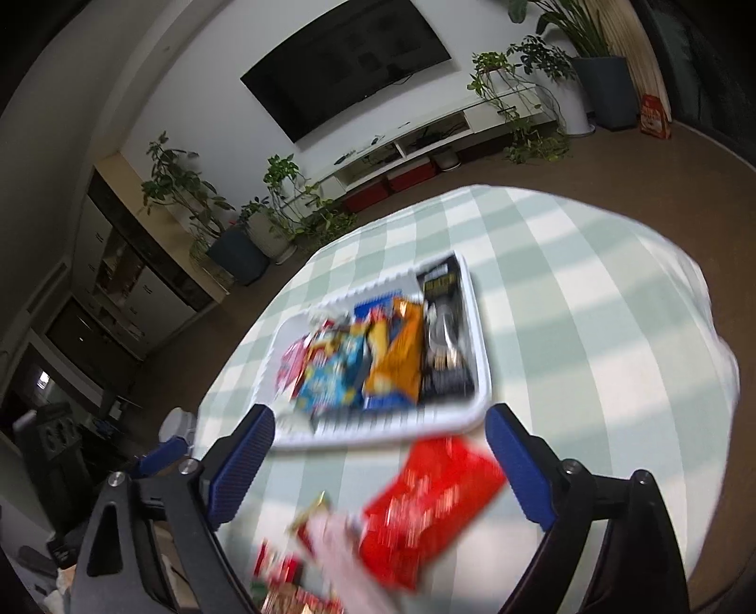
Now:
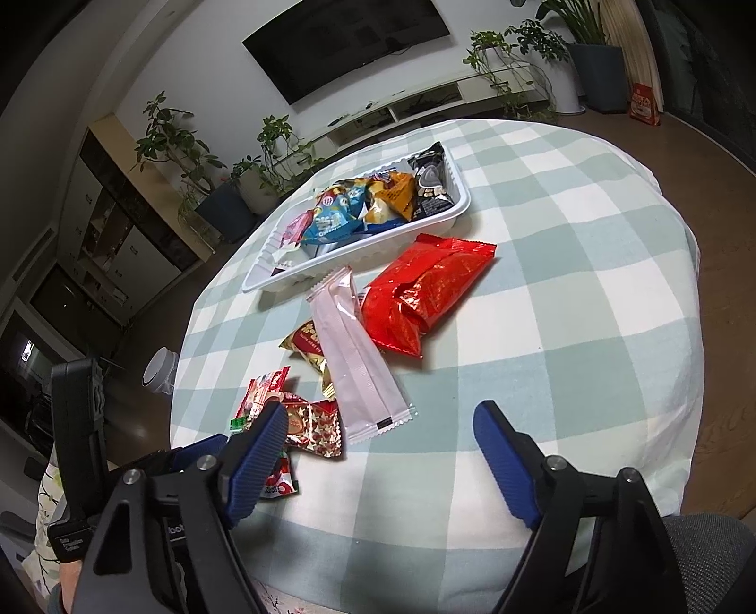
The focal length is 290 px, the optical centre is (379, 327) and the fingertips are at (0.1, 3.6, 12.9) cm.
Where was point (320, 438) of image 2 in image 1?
out of view
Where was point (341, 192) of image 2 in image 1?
[335, 348]
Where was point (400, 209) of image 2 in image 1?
[406, 386]
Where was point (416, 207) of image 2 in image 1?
[425, 374]
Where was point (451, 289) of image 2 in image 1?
[457, 518]
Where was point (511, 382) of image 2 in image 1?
out of view
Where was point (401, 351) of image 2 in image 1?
[400, 585]
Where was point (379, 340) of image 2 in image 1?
[378, 577]
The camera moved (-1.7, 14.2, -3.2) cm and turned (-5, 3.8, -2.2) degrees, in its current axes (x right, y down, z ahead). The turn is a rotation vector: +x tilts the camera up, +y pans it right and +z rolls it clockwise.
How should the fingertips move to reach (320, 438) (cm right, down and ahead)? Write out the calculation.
In image 1: out of view, so can't triangulate
Depth ≈ 17.2 cm
Right of the camera ≈ -3.7 cm
Down from the camera ≈ 7.0 cm
From the fingertips = (right, down, depth) − fingertips = (-3.7, 7.0, 17.2) − (0.1, 3.6, 12.9) = (-3.8, 3.4, 4.3) cm
If I closed now, would that point be between the fingertips? no
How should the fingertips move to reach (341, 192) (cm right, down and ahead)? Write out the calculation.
In image 1: (335, 348)
Lens distortion: too large to triangulate
Depth ≈ 28.7 cm
Right of the camera ≈ -4.1 cm
Down from the camera ≈ -14.6 cm
From the fingertips = (right, down, depth) − fingertips = (-4.1, -14.6, 28.7) − (0.1, 3.6, 12.9) = (-4.2, -18.2, 15.8) cm
If I closed now, would that point be between the fingertips? no
